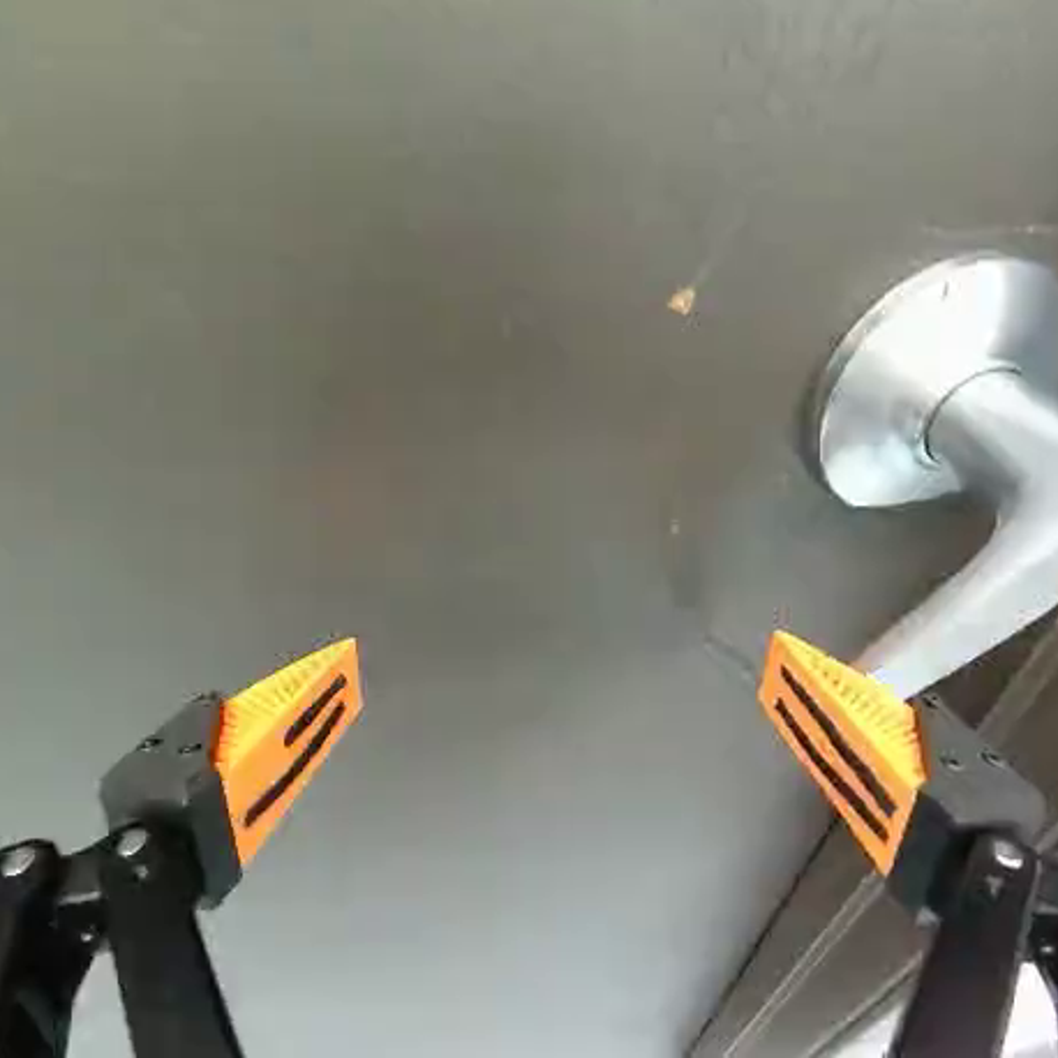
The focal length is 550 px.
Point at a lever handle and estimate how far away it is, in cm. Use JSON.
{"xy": [1042, 470], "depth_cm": 13.5}
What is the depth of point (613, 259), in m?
0.140
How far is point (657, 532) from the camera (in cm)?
19.1
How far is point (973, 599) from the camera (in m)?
0.138
